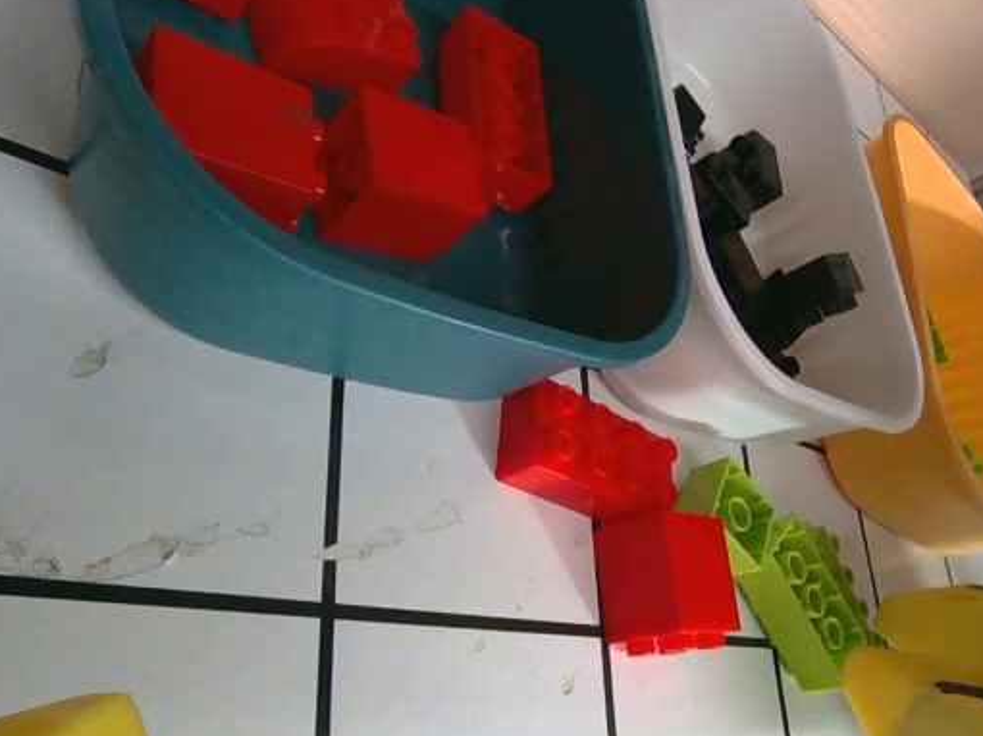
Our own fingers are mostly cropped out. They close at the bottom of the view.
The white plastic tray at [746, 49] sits 0.406 m from the gripper's fingertips.
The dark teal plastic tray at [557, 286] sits 0.187 m from the gripper's fingertips.
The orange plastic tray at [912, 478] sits 0.320 m from the gripper's fingertips.
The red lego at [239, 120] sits 0.153 m from the gripper's fingertips.
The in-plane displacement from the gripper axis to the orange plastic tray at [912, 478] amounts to 0.185 m to the right and 0.095 m down.
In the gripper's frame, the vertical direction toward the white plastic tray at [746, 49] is up.
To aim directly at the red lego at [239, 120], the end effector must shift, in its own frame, up.
